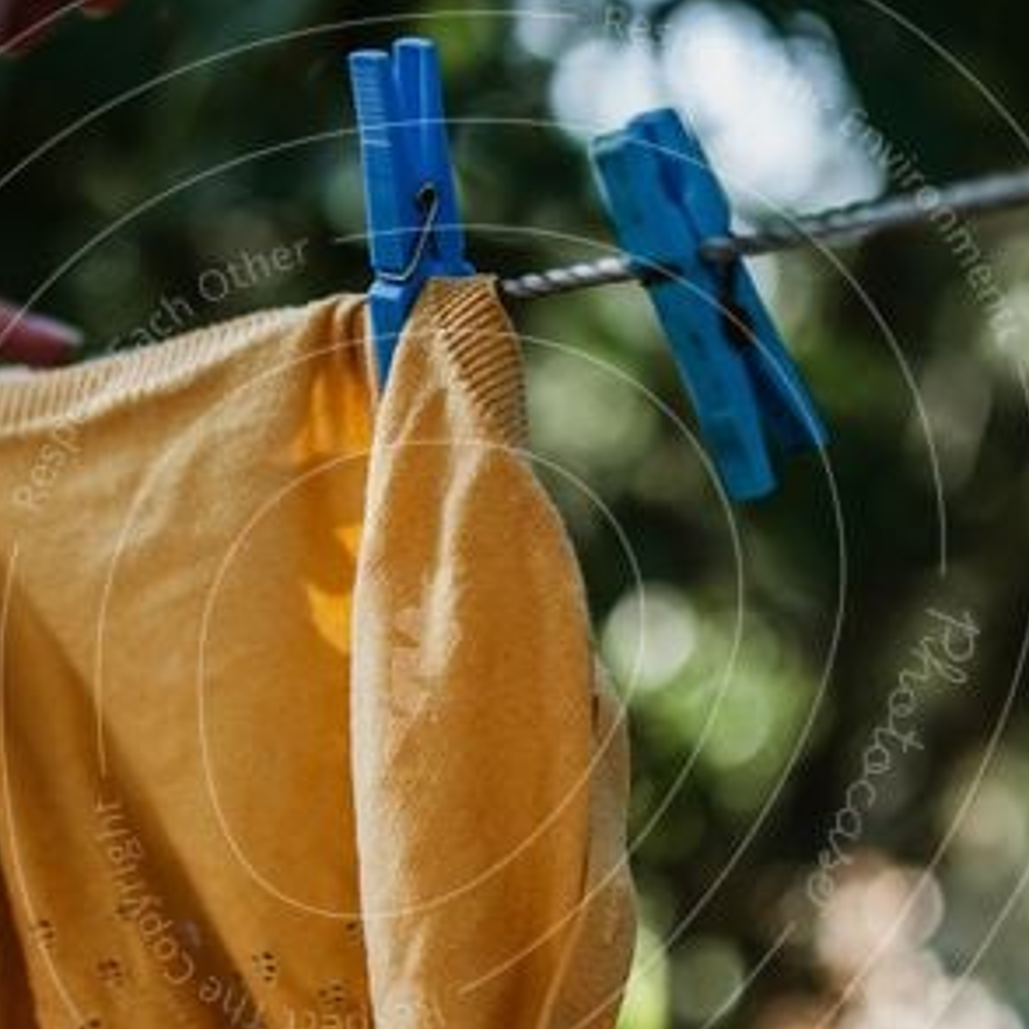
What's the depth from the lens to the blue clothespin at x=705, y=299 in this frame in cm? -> 77.6 centimeters.
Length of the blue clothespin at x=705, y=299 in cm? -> 7.4 centimeters.
